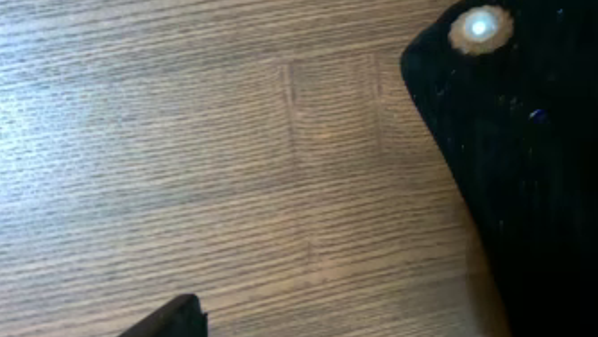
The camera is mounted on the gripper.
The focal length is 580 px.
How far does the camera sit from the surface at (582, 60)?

22.3 cm

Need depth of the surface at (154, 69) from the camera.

23.7 cm

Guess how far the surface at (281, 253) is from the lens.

24.9 cm

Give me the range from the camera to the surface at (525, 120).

22.9 cm

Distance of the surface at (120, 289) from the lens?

24.7 cm

